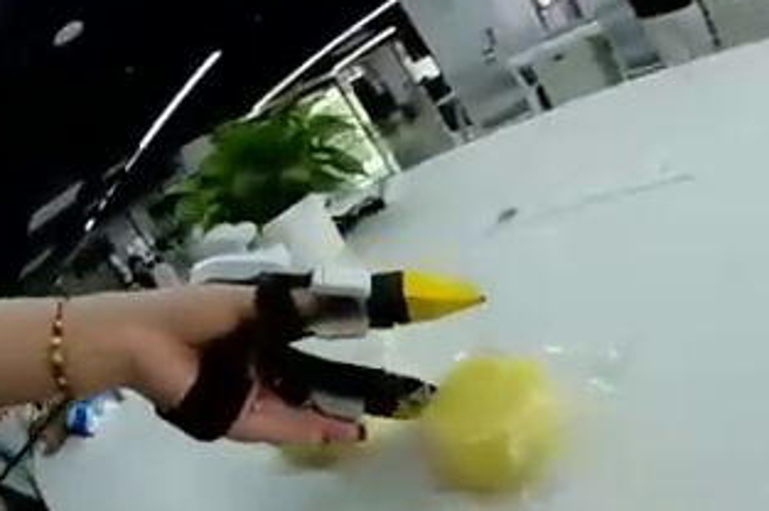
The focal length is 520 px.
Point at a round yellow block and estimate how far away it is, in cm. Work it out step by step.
Pixel: (495, 416)
Edges: (423, 425), (561, 425)
Span in the image = 561 − 423 = 138 px
Physical span ≈ 7.8 cm
Distance = focal length × physical span ÷ span in the image = 520 × 7.8 ÷ 138 = 29.4 cm
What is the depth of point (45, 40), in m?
2.51
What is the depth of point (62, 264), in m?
5.16
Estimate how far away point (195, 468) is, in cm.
53.1
